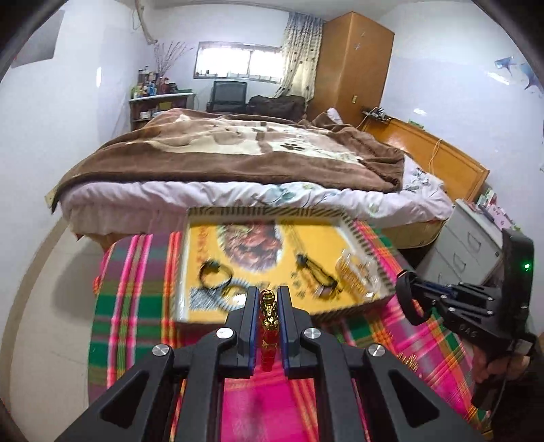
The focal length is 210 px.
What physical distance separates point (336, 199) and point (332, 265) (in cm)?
39.2

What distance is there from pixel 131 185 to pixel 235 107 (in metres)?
2.204

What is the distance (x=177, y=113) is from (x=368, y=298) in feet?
5.927

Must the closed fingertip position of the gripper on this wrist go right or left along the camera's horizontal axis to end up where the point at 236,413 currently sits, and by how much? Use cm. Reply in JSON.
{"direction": "left", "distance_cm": 3.5}

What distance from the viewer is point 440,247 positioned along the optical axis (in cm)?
86.4

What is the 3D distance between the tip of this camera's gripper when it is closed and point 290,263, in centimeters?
21.5

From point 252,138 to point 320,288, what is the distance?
1030 millimetres

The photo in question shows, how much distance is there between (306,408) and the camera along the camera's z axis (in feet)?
0.578

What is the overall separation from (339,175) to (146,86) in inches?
95.46

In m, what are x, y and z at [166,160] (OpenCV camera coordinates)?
(-0.385, -0.286, 0.671)

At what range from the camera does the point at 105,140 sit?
1.332 m

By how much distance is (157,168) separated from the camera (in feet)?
1.987

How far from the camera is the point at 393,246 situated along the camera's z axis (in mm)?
436

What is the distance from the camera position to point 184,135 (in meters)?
0.895

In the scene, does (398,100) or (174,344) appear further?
(398,100)

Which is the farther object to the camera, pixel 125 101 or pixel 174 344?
pixel 125 101

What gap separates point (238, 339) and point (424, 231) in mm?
1138

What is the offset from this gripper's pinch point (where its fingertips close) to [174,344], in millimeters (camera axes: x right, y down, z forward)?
(-115, 95, 81)

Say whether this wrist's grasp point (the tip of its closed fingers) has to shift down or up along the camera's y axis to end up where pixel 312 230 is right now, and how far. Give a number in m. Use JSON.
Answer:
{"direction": "up", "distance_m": 0.051}

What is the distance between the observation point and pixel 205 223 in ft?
1.284

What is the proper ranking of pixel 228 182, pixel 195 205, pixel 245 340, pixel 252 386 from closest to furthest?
1. pixel 245 340
2. pixel 252 386
3. pixel 195 205
4. pixel 228 182

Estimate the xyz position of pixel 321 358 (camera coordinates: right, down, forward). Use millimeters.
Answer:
(17, 41, 60)

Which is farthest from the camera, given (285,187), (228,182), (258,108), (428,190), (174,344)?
(258,108)

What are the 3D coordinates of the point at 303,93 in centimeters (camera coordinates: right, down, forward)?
(44.1, -187.6, 221.3)

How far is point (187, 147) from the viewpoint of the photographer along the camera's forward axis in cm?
79.7

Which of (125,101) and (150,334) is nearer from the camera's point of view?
(150,334)

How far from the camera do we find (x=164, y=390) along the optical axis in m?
0.045
